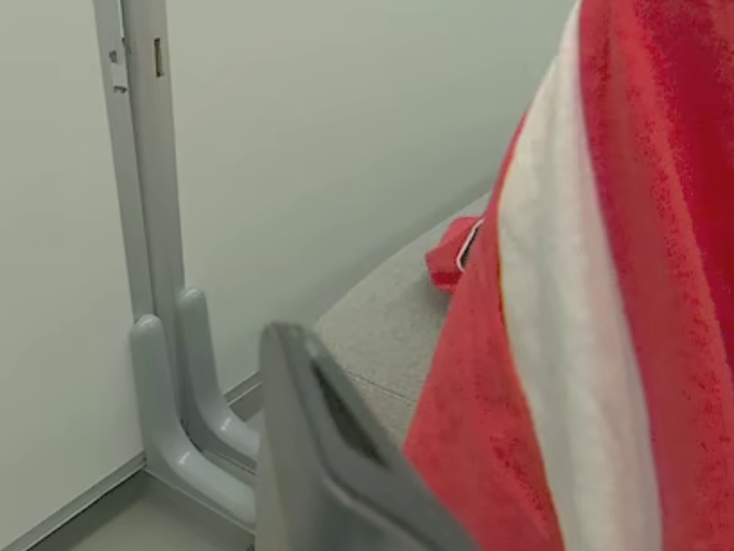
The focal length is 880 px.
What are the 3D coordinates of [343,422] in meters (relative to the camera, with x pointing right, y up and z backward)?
(-0.002, -0.015, -0.095)

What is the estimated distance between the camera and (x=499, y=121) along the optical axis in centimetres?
137.8

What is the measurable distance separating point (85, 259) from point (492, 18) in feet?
2.430

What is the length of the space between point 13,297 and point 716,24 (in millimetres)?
638

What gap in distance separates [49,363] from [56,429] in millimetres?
74

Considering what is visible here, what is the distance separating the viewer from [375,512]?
83 mm

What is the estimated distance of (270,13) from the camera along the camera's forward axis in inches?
35.47

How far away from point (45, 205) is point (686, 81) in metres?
0.625

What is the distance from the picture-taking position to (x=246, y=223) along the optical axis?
0.967m

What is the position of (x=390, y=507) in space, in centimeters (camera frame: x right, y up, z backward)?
(0.2, -2.1, -8.3)

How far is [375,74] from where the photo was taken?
1098mm

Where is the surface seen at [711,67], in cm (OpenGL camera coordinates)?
(5.6, 3.5, -17.6)

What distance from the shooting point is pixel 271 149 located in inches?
38.14

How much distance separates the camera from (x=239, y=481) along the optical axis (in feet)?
2.941

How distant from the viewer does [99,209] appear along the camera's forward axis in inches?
30.32

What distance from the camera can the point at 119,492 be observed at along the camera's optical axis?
95.4 centimetres
